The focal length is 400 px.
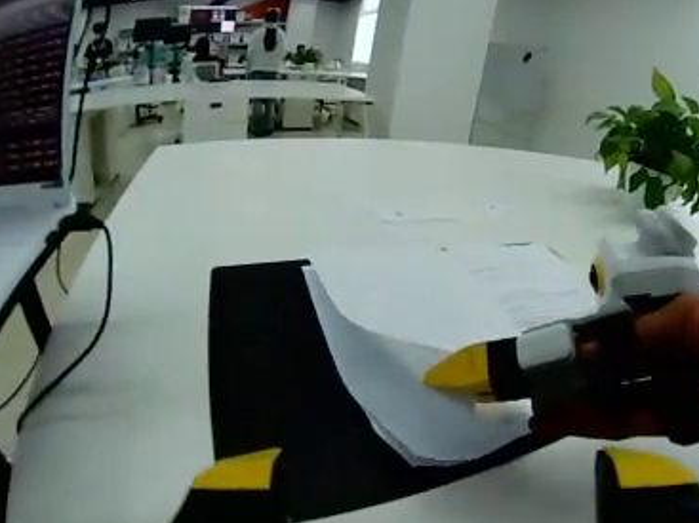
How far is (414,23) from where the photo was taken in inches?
99.28

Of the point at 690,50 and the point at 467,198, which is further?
the point at 690,50

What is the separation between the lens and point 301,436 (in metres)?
0.271

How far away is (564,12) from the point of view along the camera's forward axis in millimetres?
2561

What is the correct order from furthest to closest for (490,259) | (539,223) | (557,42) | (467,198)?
(557,42), (467,198), (539,223), (490,259)

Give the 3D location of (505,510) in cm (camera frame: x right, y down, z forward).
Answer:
(9.4, 16.6, 21.3)

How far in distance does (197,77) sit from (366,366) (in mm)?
3444

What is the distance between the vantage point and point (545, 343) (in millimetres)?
190

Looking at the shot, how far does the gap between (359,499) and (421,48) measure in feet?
9.874

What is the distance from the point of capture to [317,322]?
1.283ft

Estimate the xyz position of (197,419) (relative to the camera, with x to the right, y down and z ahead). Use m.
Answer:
(-0.122, 0.117, 0.277)

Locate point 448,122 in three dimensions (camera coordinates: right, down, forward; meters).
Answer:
(0.760, -1.131, 3.033)

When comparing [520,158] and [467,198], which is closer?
[467,198]

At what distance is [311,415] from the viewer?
0.289 metres

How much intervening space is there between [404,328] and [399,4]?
2.992 metres

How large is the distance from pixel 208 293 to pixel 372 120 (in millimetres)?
2973

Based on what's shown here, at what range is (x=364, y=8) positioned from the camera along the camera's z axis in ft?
21.503

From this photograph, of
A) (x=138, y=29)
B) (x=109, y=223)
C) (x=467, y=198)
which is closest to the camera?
(x=109, y=223)

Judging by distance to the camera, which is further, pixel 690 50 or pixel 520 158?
pixel 690 50

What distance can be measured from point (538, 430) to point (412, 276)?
276 millimetres

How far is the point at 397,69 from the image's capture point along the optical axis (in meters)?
2.708

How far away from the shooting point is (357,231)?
1.909ft

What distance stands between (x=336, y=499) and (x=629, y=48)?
125.43 inches
